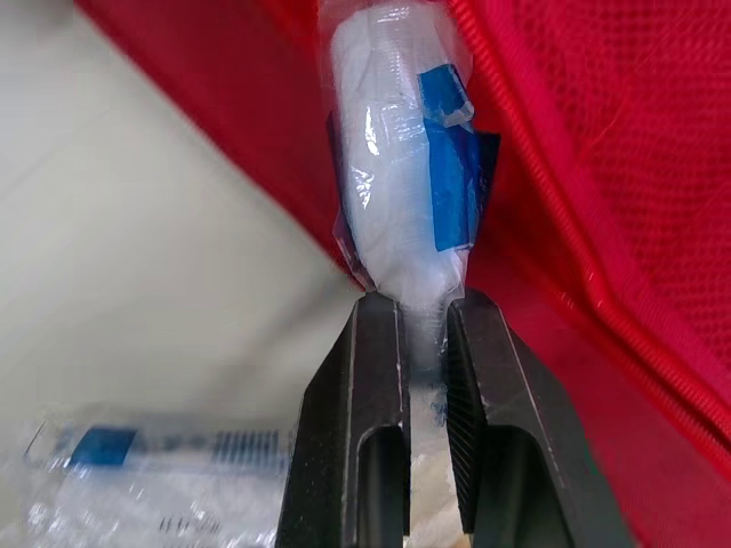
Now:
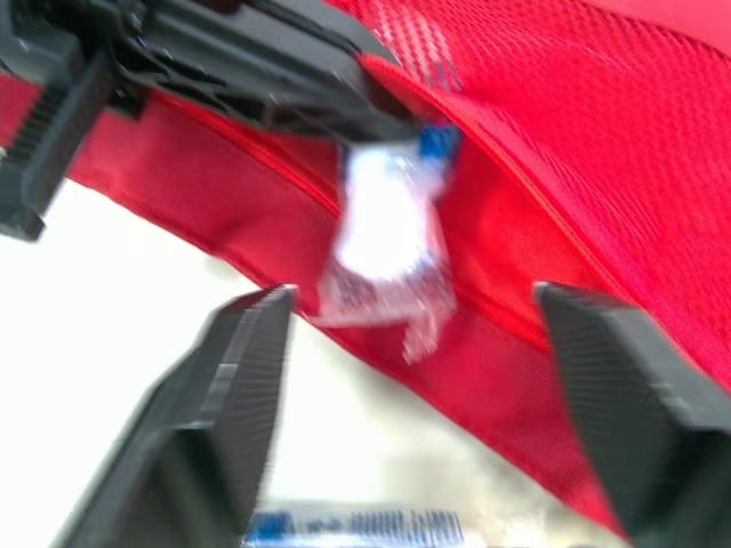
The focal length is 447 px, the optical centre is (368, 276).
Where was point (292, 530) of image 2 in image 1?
[144, 446]
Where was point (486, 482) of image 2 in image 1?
hidden
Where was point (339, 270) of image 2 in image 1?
moved
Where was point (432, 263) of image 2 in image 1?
moved
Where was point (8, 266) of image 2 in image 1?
out of view
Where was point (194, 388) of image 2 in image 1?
on the gripper
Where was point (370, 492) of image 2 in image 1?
[241, 413]
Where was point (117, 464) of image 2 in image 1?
on the gripper
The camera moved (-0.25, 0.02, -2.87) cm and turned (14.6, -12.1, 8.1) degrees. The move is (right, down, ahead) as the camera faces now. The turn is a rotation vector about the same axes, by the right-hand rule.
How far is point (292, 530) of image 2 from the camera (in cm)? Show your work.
Same point in image 1: (144, 446)
Lens distortion: small
With the camera's turn undone = (144, 446) rotated by (-14.6, 12.1, -8.1) degrees = (264, 600)
Shift in y = 600 - 530 = 70 px
Pixels from centre = 600 - 276 = 324 px
Depth = (focal length · move down - pixels from centre · move ahead) / shift = (447 · 0.02 - 324 · (-2.87)) / 70 = (8.94 - (-929.88)) / 70 = 938.82 / 70 = 13.4 cm
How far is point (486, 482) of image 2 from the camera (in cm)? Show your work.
Same point in image 1: hidden, so can't triangulate
Depth ≈ 13.1 cm
